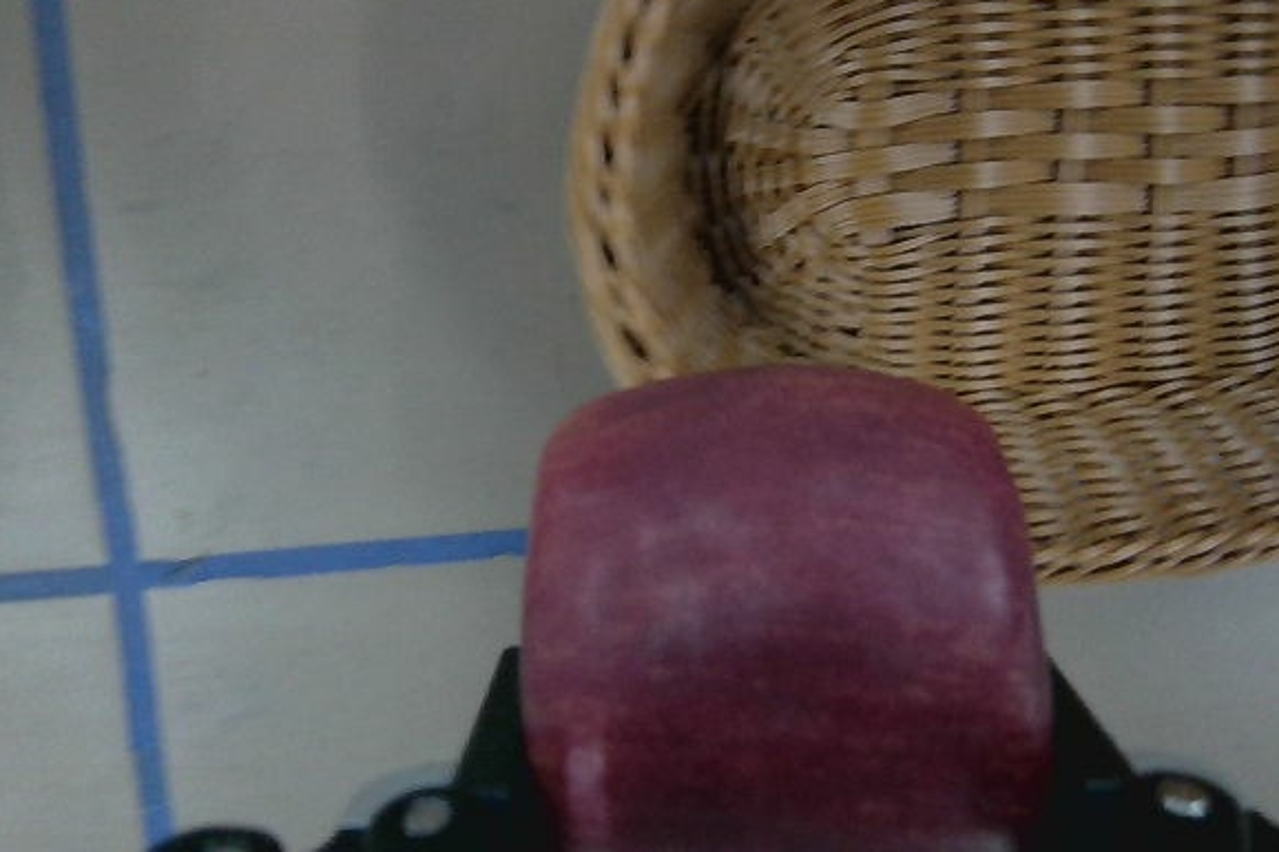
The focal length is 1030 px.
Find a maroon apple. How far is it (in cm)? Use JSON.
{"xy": [784, 653], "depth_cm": 12.9}
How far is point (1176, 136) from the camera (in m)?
0.342
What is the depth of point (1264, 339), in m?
0.361
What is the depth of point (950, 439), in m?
0.147
